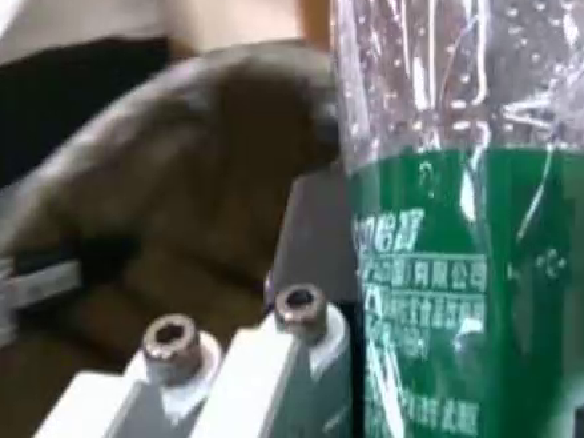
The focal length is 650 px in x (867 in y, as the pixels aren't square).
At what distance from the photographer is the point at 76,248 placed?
302mm

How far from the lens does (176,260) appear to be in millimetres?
331

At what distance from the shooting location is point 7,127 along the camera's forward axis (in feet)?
3.059

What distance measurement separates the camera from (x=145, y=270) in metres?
0.328

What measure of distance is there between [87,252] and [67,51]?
2.293 feet

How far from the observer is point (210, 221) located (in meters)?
0.324

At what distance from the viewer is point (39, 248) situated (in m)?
0.292

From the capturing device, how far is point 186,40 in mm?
978

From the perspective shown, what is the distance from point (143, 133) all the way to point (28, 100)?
2.354 ft

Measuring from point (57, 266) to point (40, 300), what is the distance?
0.50 inches

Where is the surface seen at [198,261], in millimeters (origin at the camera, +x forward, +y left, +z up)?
(335, 44, -15)

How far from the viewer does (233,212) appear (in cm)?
32.3

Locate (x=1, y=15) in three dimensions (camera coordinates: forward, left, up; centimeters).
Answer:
(80.8, 33.1, 17.9)

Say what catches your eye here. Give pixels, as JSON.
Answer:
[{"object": "bottle", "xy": [510, 228]}]
